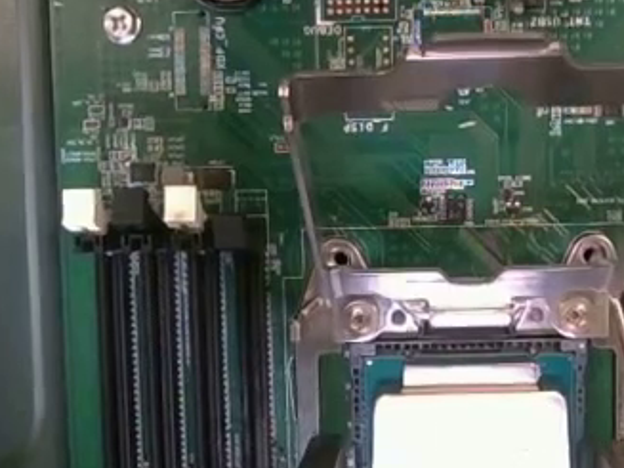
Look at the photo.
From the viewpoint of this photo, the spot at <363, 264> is six inches away.
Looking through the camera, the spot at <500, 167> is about six inches away.
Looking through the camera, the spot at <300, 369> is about seven inches away.
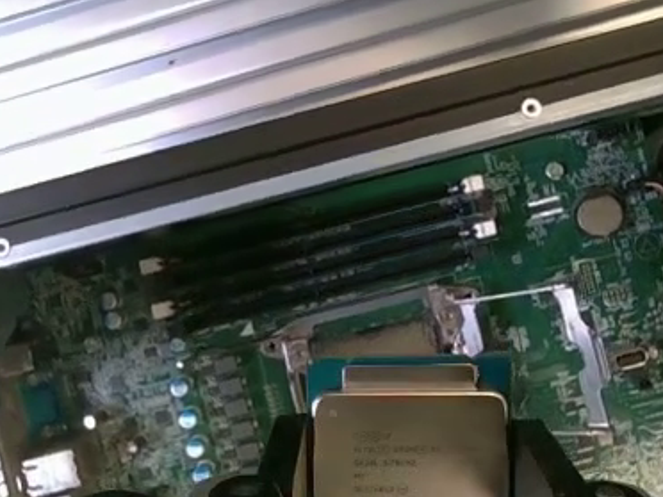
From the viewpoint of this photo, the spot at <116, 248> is thirteen inches away.
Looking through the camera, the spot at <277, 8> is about fourteen inches away.
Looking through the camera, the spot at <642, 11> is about thirteen inches away.
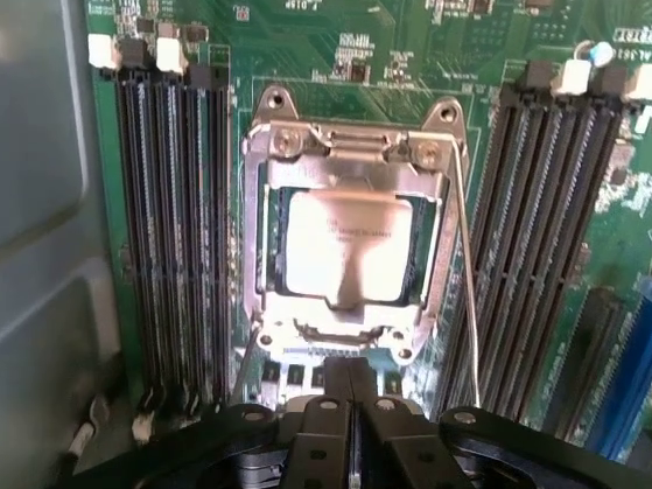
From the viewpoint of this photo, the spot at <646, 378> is seven inches away.
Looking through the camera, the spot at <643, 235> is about six inches away.
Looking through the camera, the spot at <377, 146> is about six inches away.
